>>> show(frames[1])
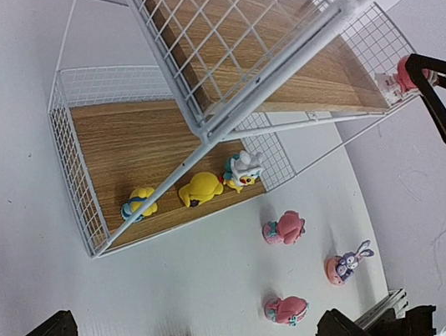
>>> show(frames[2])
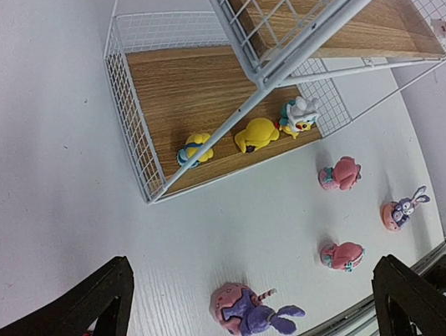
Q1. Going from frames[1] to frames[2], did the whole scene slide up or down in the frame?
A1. up

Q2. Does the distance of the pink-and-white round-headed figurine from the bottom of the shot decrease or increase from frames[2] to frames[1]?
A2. decrease

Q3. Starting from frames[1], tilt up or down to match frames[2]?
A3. down

